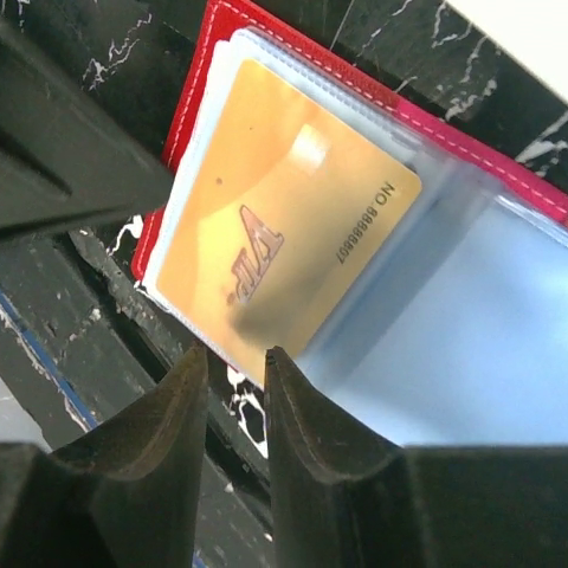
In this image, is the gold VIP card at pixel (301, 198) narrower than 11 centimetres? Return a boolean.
true

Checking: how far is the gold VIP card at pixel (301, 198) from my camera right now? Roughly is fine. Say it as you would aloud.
thirteen centimetres

